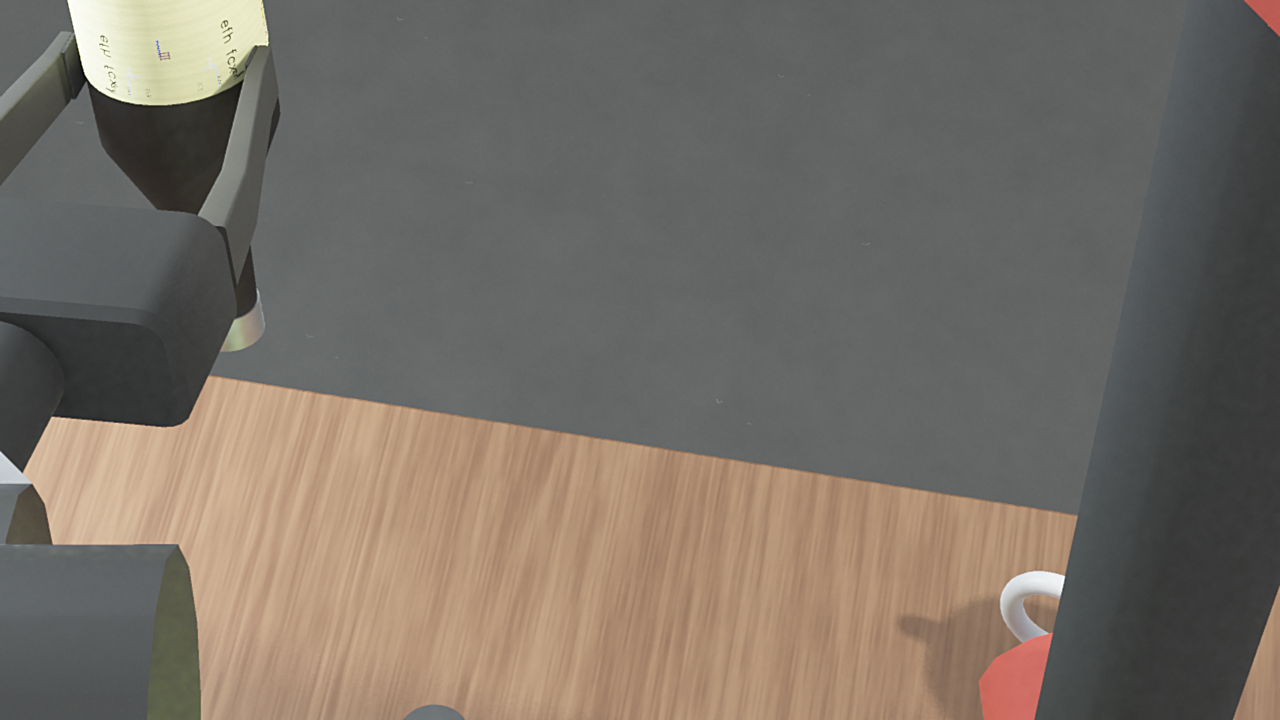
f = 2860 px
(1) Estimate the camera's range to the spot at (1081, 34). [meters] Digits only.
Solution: 2.29
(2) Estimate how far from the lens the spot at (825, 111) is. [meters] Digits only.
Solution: 2.24
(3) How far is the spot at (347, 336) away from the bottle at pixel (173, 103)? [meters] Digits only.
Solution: 0.98
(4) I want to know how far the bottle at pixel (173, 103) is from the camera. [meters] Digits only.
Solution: 1.15
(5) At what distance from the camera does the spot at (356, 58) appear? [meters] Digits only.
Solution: 2.26
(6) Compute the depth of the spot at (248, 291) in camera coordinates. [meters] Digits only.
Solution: 1.25
